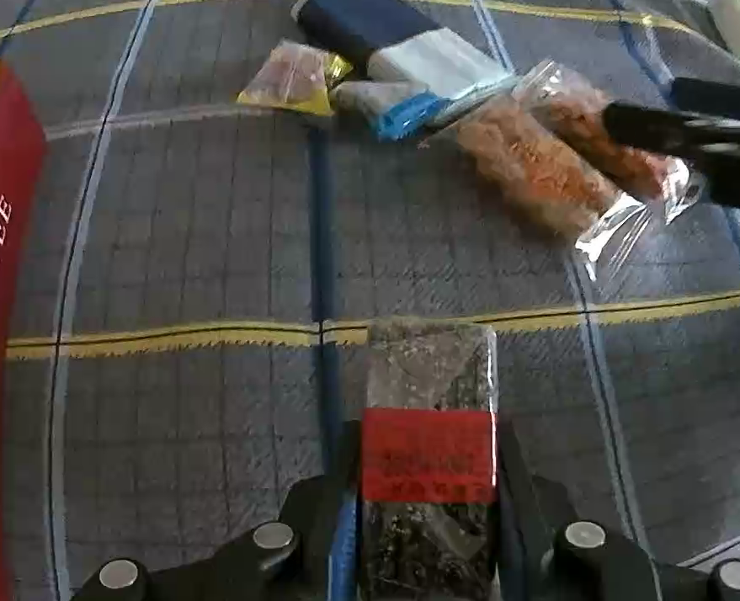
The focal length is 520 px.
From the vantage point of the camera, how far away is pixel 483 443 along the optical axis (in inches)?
3.69

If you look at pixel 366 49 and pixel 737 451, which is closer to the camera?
pixel 737 451

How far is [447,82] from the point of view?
0.730 ft

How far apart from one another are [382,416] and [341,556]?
30 millimetres

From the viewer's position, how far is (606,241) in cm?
20.8

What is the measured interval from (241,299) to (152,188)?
6.7 centimetres

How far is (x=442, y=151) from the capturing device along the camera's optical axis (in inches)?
8.82

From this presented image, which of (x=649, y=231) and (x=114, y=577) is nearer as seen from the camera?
(x=114, y=577)

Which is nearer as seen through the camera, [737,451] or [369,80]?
[737,451]

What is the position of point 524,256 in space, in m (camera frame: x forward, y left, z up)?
(0.203, -0.062, 0.018)

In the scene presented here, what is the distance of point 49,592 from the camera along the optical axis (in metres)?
0.131

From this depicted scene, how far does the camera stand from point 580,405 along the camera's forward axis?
178 millimetres

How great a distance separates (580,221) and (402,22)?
14.0 centimetres

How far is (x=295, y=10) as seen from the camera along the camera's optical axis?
0.252m

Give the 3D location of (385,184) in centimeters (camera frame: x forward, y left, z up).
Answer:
(21.3, -0.6, 4.8)

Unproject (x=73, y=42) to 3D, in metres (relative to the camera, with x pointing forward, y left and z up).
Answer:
(0.243, 0.180, 0.151)

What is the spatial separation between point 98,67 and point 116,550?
0.768 feet

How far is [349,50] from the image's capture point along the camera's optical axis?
0.769 feet

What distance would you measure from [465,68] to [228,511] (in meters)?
0.215

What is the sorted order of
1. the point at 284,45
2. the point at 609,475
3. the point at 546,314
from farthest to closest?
the point at 284,45, the point at 546,314, the point at 609,475

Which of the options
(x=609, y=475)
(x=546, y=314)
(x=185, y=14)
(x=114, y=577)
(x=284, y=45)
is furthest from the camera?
(x=185, y=14)

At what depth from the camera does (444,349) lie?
104 millimetres
